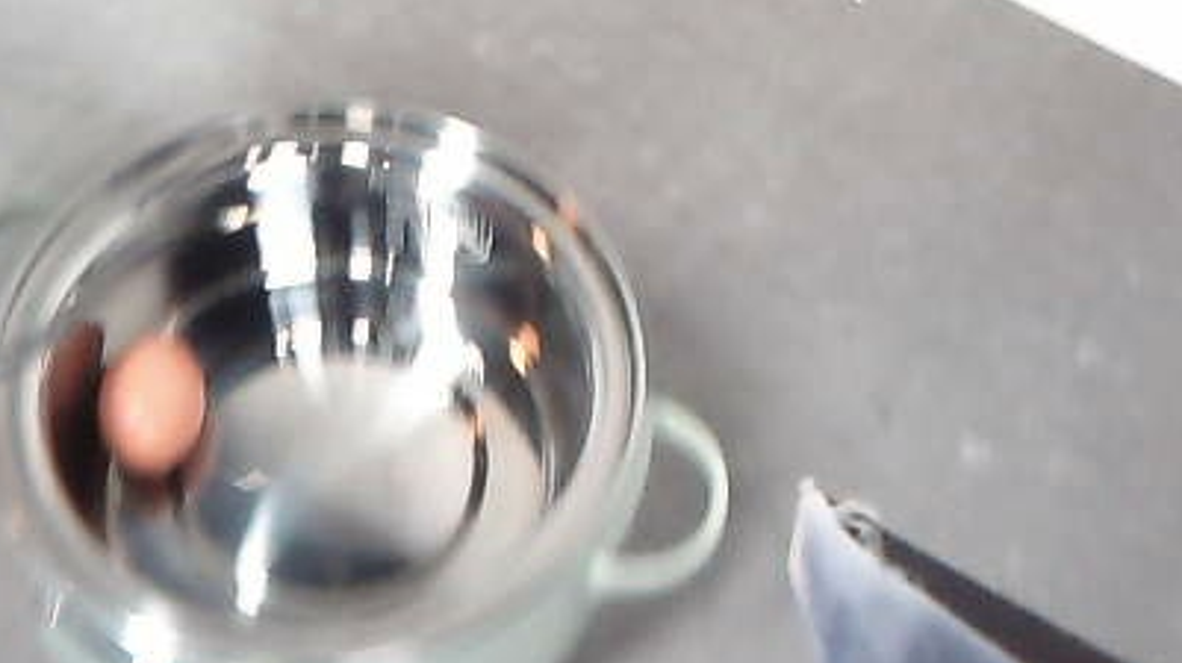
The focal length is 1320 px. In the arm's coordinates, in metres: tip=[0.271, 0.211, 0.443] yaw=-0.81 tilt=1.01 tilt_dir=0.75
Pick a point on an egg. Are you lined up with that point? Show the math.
Egg: at (151, 402)
Going straight down, the gripper lands: below the image
Error right in the image: about -0.090 m
Error up in the image: about 0.207 m
Image right, in the arm's axes = (cos(yaw), sin(yaw)) = (cos(-0.81), sin(-0.81)) = (0.689, -0.724)
Image up, in the arm's axes = (-sin(yaw), cos(yaw)) = (0.724, 0.689)
Move = error right * image right + error up * image up = -0.090 * (0.689, -0.724) + 0.207 * (0.724, 0.689) = (0.088, 0.208) m
Goal = tip + move = (0.271, 0.211) + (0.088, 0.208) = (0.359, 0.419) m
Distance to move = sqrt(0.088^2 + 0.208^2) = 0.226 m
Lined up (within 0.02 m)? 0.226 >= 0.02, so no
